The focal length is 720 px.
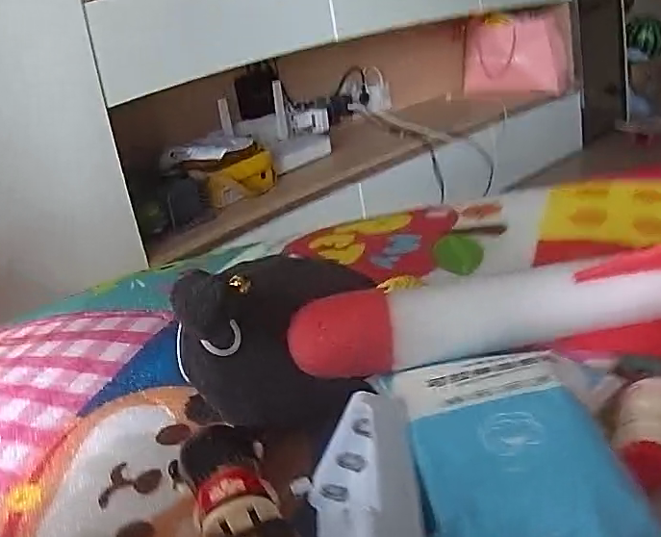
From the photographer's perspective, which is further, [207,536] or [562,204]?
[562,204]

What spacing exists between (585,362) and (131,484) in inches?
7.86

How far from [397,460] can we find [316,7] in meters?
1.468

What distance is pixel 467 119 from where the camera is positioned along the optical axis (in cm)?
198.1

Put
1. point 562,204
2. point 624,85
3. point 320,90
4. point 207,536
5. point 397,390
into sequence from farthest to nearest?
point 624,85 → point 320,90 → point 562,204 → point 397,390 → point 207,536

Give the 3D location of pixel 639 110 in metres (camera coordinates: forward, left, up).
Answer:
(2.747, -1.252, 0.701)

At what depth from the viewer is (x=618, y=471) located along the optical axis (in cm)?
19.6

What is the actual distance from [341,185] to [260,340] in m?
1.393

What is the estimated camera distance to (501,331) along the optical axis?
267 millimetres

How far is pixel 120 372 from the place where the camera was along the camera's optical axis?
1.264 ft

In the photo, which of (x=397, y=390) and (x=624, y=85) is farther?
(x=624, y=85)

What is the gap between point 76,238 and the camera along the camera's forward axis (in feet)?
3.977

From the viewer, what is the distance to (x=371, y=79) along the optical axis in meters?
2.090

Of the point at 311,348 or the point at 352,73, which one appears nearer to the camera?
the point at 311,348

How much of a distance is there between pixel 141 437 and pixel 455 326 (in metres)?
0.161

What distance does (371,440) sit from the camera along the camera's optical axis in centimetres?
21.0

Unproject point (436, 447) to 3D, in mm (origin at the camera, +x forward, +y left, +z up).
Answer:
(218, -33, -55)

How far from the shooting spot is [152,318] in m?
0.441

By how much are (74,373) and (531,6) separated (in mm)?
2200

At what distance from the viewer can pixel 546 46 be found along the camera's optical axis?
7.170 feet

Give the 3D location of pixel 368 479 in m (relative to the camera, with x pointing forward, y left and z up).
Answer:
(0.195, -0.010, -0.059)

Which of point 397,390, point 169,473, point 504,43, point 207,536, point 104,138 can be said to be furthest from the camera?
point 504,43

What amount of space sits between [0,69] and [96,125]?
21.1cm
